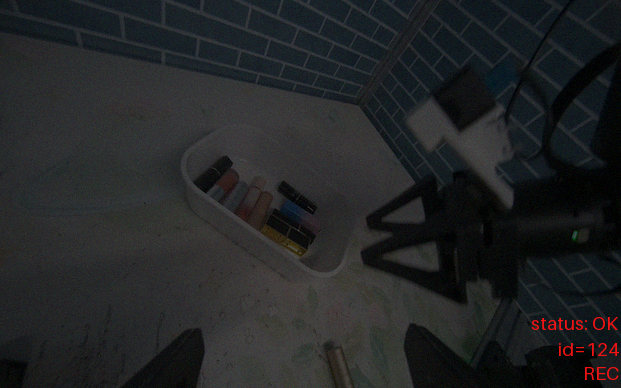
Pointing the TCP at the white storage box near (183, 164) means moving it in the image up.
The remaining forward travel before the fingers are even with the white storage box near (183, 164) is 18.9 centimeters.
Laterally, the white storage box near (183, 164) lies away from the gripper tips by 14.2 centimeters left.
